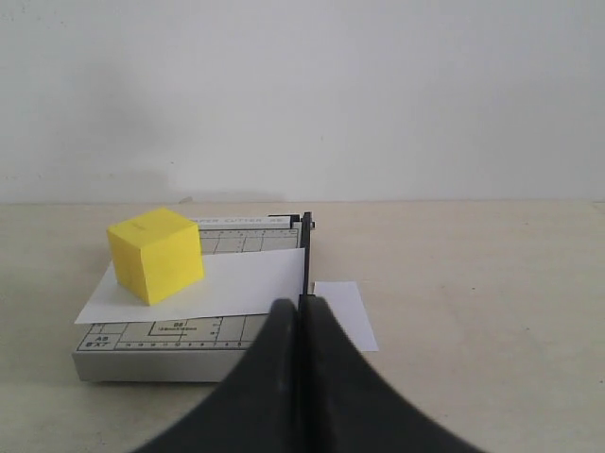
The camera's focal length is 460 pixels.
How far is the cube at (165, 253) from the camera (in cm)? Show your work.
Actual size ≈ 8.3 cm
Endpoints: (115, 270), (200, 242)
Size in pixels = √((200 - 115)² + (270 - 242)²) = 89 px
Depth = focal length · actual size / size in pixels = 460 · 8.3 / 89 = 42.9 cm
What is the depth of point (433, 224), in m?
0.619
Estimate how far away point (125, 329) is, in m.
0.395
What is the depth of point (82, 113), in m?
0.652
